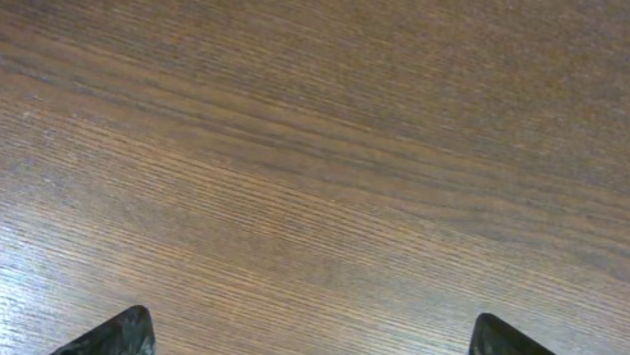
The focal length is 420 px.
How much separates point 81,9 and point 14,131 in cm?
6.5

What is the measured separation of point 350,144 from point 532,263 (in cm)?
11.4

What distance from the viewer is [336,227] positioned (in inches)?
8.11

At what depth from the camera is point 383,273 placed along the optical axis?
0.21m

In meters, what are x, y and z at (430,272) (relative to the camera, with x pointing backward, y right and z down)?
(-0.210, 0.059, 0.048)

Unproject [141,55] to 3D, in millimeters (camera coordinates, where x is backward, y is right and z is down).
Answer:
(-194, -80, -56)

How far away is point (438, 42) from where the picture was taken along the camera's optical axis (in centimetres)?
19.9

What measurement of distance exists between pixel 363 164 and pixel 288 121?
0.137 ft

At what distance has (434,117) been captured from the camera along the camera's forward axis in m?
0.20

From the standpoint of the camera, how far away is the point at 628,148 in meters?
0.21

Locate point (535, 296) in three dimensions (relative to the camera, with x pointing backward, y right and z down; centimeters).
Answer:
(-21.4, 11.6, 6.3)

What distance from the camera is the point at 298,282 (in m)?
0.21

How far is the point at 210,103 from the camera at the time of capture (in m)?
0.20

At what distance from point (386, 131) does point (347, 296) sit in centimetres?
8.5

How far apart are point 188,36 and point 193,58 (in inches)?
0.40

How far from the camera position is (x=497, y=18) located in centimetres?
19.9

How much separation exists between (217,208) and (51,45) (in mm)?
106

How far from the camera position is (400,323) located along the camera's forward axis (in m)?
0.21
